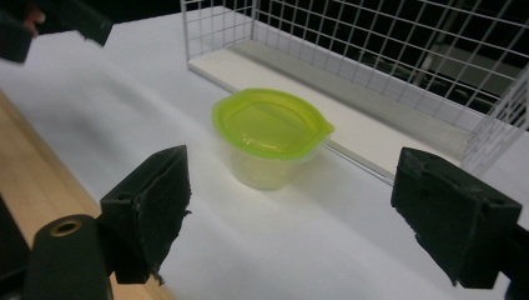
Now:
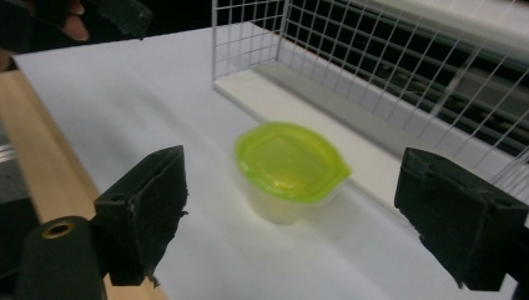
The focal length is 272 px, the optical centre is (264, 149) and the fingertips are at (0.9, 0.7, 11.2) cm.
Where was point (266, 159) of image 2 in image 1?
[246, 124]
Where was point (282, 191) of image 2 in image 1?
[264, 152]
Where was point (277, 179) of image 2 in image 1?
[259, 141]
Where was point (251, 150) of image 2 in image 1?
[230, 116]
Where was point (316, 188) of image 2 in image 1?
[298, 146]
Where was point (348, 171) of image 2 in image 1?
[330, 129]
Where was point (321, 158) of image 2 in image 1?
[302, 119]
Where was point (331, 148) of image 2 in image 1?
[312, 110]
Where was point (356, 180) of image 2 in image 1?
[337, 142]
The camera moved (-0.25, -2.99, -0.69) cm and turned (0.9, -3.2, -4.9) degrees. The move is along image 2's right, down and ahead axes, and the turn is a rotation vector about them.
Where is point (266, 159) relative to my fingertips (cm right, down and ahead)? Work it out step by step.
In image 1: (246, 124)
Lens distortion: small
With the camera's turn undone = (246, 124) rotated by (-0.9, 3.2, 4.9) degrees = (263, 128)
Parallax in y = 128 - 159 = -31 px
Pixels from centre = 128 - 149 = -21 px
Depth = (focal length * move down - pixels from centre * move ahead) / parallax = (272 * (-2.99) - (-21) * (-0.69)) / (-31) = (-813.28 - 14.49) / (-31) = -827.77 / (-31) = 26.7 cm
Right of the camera = (x - centre x) * depth / focal length = (266 - 264) * 26.7 / 272 = 0.2 cm
Down from the camera = (y - centre y) * depth / focal length = (159 - 149) * 26.7 / 272 = 1.0 cm
From the fingertips = (right, down, depth) - fingertips = (0.2, 1.0, 26.7) - (0.9, 0.7, 11.2) = (-0.7, 0.3, 15.5) cm
Between the fingers? no
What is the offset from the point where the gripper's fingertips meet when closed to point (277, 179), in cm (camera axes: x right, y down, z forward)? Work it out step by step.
In image 1: (259, 141)
Lens distortion: small
With the camera's turn undone = (259, 141) rotated by (-0.9, 3.2, 4.9) degrees = (275, 146)
Parallax in y = 146 - 179 = -33 px
Pixels from centre = 146 - 149 = -3 px
Depth = (focal length * move down - pixels from centre * move ahead) / parallax = (272 * (-2.99) - (-3) * (-0.69)) / (-33) = (-813.28 - 2.07) / (-33) = -815.35 / (-33) = 24.7 cm
Right of the camera = (x - centre x) * depth / focal length = (277 - 264) * 24.7 / 272 = 1.2 cm
Down from the camera = (y - centre y) * depth / focal length = (179 - 149) * 24.7 / 272 = 2.7 cm
From the fingertips = (right, down, depth) - fingertips = (1.2, 2.7, 24.7) - (0.9, 0.7, 11.2) = (0.3, 2.0, 13.5) cm
Between the fingers? no
